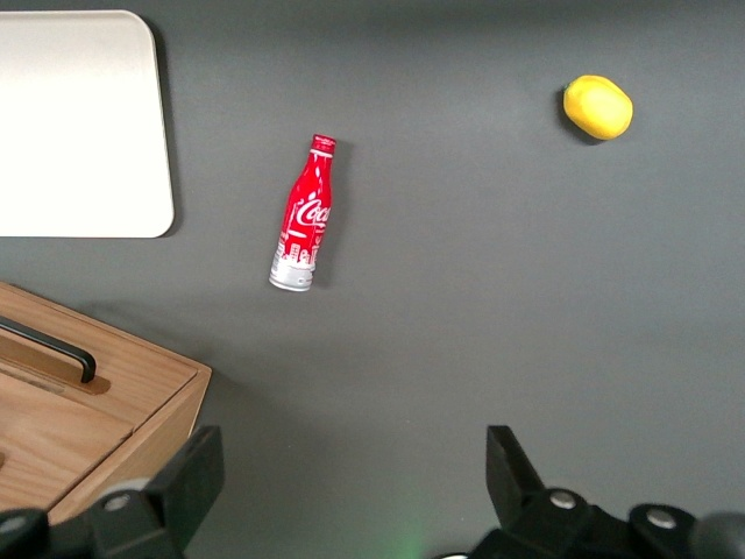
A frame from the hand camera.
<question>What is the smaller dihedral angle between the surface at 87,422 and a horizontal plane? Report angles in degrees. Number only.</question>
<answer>86</answer>
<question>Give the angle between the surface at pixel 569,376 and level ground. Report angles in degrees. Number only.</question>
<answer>0</answer>
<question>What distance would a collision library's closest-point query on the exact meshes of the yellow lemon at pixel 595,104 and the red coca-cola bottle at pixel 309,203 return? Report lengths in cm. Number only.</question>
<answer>26</answer>
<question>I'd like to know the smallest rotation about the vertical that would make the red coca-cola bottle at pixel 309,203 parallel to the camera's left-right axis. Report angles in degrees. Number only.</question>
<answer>74</answer>
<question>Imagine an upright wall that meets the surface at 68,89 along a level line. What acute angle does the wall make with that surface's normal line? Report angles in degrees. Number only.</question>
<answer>0</answer>
